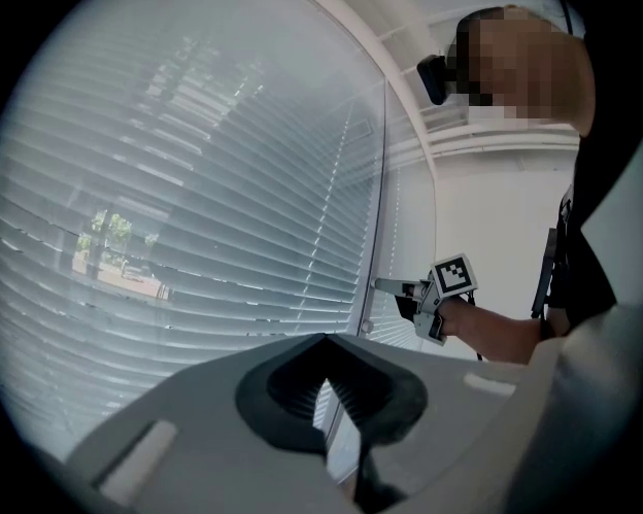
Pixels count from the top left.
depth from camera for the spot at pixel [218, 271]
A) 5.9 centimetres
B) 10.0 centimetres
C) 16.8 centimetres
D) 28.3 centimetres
C) 16.8 centimetres

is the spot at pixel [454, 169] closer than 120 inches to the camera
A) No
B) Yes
B) Yes

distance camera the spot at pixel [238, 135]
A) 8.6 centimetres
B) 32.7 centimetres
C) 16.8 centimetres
C) 16.8 centimetres

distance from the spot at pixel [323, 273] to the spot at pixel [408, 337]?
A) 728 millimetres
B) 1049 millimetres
A) 728 millimetres

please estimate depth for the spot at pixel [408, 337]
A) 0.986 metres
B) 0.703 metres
B) 0.703 metres

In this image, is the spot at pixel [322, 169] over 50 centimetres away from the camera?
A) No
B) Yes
A) No

